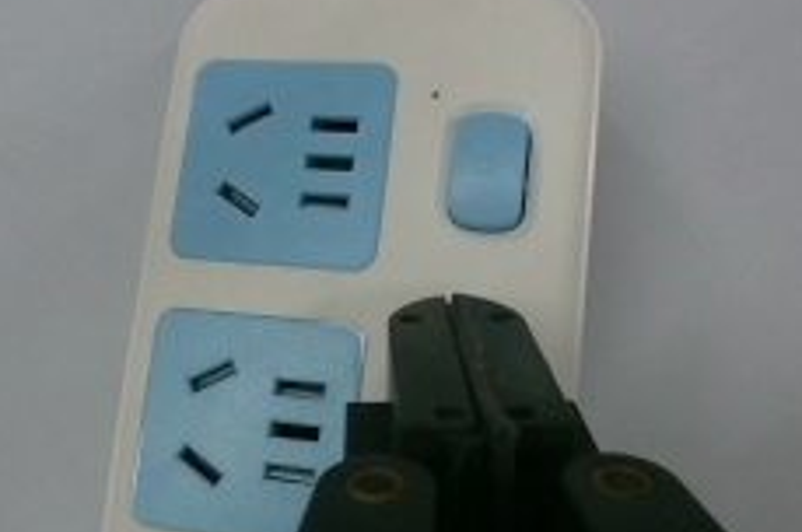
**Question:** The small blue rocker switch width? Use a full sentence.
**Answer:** To grasp the small blue rocker switch, the gripper must open about 1.1 cm.

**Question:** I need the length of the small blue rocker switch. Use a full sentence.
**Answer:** End to end, the small blue rocker switch spans about 1.8 cm.

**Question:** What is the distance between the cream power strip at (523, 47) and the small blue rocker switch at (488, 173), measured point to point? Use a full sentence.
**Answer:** The 3D distance between the cream power strip and the small blue rocker switch comes to 2.1 cm.

